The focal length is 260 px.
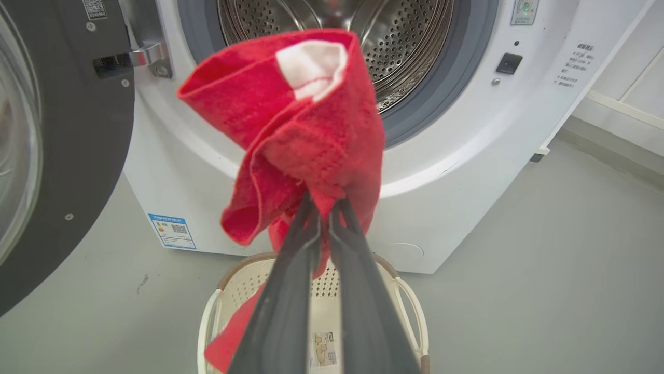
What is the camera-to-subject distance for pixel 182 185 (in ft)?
1.354

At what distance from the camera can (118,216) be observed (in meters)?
0.607

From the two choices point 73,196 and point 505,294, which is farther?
point 505,294

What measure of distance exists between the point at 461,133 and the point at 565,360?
0.556m

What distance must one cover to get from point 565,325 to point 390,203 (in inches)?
21.42

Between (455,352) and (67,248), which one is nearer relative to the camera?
(67,248)

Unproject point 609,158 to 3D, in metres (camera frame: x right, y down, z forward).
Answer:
(1.373, -0.108, 1.177)

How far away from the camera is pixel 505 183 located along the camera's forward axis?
386mm

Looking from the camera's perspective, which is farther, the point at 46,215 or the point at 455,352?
the point at 455,352

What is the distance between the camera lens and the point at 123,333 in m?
0.440

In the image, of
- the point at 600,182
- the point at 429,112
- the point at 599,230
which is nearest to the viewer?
the point at 429,112

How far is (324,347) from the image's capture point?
46.0cm

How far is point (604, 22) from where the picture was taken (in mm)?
238

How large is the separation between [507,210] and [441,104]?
691mm

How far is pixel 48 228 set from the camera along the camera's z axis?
0.243 m

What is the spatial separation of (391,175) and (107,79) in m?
0.370

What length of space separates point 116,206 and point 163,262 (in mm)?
218

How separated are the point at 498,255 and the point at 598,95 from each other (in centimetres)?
128.1

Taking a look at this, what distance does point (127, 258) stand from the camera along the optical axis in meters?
0.542

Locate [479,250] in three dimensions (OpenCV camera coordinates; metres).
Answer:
(0.408, 0.193, 0.688)

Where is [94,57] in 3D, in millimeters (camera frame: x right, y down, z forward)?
(-219, -114, 225)

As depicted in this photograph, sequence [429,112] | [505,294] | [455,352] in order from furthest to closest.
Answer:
[505,294] → [455,352] → [429,112]

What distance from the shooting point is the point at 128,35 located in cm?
24.7
